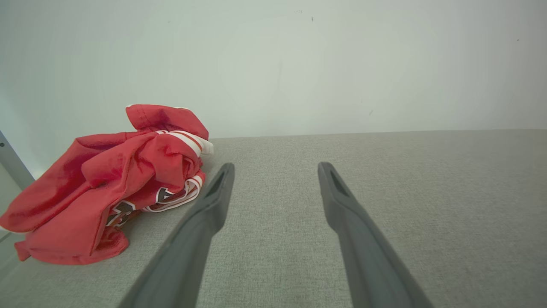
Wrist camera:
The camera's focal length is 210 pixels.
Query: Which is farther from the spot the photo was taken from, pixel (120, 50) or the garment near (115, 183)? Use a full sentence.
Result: Comparing the garment near (115, 183) and pixel (120, 50), the more distant object is pixel (120, 50).
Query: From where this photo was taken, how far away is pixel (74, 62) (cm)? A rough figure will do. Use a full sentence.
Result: From where the picture was taken, pixel (74, 62) is about 58 cm away.
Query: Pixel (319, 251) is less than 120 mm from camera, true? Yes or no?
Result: no
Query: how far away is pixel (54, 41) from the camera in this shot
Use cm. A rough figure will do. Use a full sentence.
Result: In camera coordinates, pixel (54, 41) has a depth of 55 cm.
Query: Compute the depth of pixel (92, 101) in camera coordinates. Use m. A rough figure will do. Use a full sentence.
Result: Pixel (92, 101) has a depth from the camera of 0.63 m.
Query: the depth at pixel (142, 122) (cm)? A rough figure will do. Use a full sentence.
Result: Seen from the camera, pixel (142, 122) lies at a depth of 27 cm.
